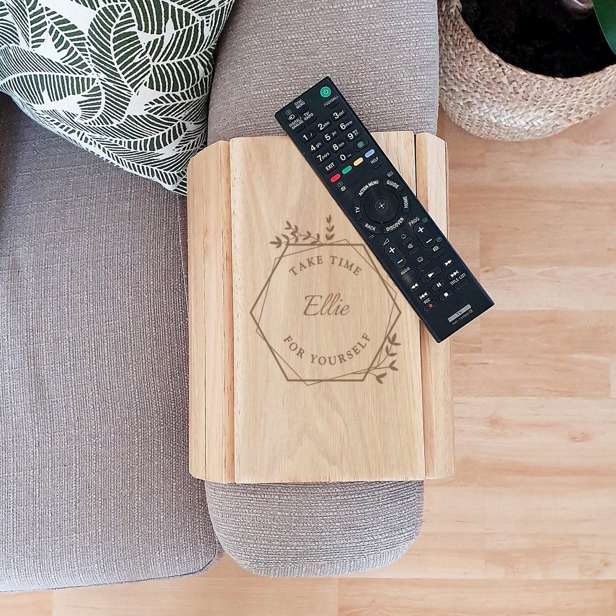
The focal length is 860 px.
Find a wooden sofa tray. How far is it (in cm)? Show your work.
Location: (306, 326)
Endpoints: (261, 138), (343, 478)
Span in the image = √((343 − 261)² + (478 − 138)²) = 350 px
Physical span ≈ 23.8 cm
Depth = focal length × physical span ÷ span in the image = 860 × 23.8 ÷ 350 = 58.5 cm
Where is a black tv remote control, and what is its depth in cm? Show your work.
Location: (383, 210)
Endpoints: (302, 95), (466, 322)
Span in the image = √((466 − 302)² + (322 − 95)²) = 280 px
Physical span ≈ 19.3 cm
Depth = focal length × physical span ÷ span in the image = 860 × 19.3 ÷ 280 = 59.3 cm
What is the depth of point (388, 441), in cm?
58.0
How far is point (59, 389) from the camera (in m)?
0.730
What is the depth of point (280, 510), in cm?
59.7
